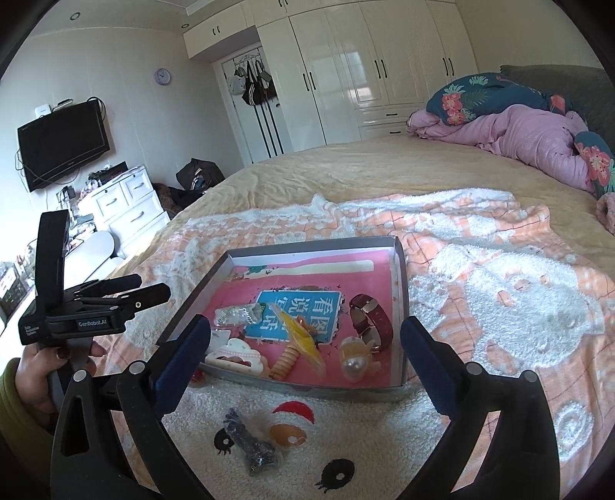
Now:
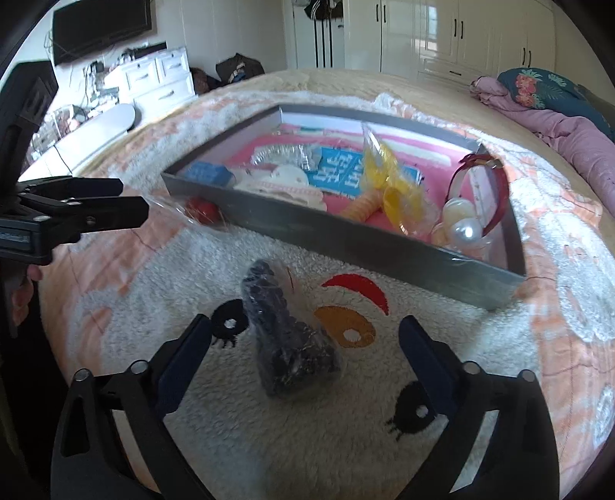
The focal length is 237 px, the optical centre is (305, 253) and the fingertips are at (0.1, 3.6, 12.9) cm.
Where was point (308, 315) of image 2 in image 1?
[260, 435]
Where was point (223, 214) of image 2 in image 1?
[205, 374]
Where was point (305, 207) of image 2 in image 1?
[250, 373]
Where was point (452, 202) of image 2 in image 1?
[346, 342]
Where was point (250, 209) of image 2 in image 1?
[220, 373]
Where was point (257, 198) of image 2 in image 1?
[220, 369]
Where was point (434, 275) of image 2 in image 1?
[339, 396]
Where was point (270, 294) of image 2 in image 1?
[237, 427]
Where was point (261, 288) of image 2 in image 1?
[232, 425]
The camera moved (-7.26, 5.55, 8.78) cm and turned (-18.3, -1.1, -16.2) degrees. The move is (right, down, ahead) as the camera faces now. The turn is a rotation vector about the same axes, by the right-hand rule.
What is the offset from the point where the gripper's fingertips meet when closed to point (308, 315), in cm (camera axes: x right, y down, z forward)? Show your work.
Match in image 1: (260, 435)
Lens distortion: too large to triangulate
Depth by eye: about 11.1 cm
Right of the camera = (x - centre x) * depth / focal length = (308 - 305) * 11.1 / 237 = 0.1 cm
Down from the camera = (y - centre y) * depth / focal length = (315 - 253) * 11.1 / 237 = 2.9 cm
From the fingertips = (right, down, depth) - fingertips = (0.1, 2.9, 11.1) - (0.1, 3.6, 12.9) = (0.0, -0.7, -1.8) cm
Between the fingers? maybe
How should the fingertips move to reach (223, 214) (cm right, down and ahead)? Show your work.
Match in image 1: (205, 374)
Lens distortion: too large to triangulate
Depth by eye: about 18.0 cm
Right of the camera: about -6.6 cm
Down from the camera: about -3.1 cm
From the fingertips = (right, down, depth) - fingertips = (-6.6, -3.1, 18.0) - (0.1, 3.6, 12.9) = (-6.7, -6.7, 5.1) cm
Between the fingers? no
